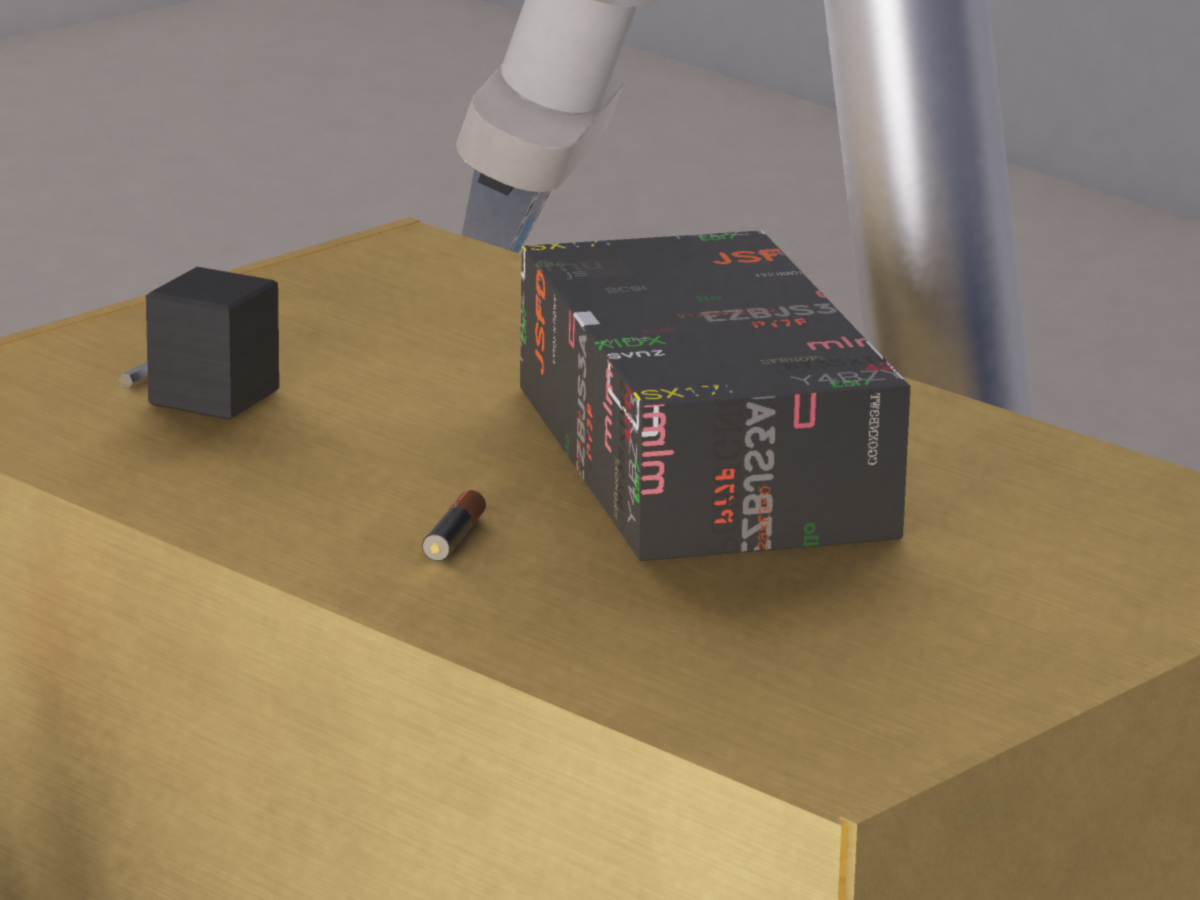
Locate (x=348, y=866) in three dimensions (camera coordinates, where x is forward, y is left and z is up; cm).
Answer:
(136.6, 8.8, -14.5)

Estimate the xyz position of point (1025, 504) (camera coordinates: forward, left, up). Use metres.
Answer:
(1.440, -0.156, -0.020)

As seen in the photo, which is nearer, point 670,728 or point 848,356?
point 670,728

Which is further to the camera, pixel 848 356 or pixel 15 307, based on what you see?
pixel 15 307

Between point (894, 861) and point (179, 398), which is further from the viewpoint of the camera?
point (179, 398)

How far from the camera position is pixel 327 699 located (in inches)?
53.16

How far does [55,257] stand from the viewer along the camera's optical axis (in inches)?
180.13

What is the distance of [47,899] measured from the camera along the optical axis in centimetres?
150.0

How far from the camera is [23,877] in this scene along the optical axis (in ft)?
4.946

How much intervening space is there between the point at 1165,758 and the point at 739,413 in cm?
19.1

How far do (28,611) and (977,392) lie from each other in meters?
0.422

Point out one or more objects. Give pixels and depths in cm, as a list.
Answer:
- box [712, 395]: 137.0 cm
- battery [454, 525]: 138.6 cm

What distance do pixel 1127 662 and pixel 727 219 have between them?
3.466 metres

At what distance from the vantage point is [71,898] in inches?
58.61

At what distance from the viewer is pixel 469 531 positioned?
1406 millimetres

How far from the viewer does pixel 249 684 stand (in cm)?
137.8

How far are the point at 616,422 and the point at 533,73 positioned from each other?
0.448 meters

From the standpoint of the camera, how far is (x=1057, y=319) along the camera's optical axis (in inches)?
174.61
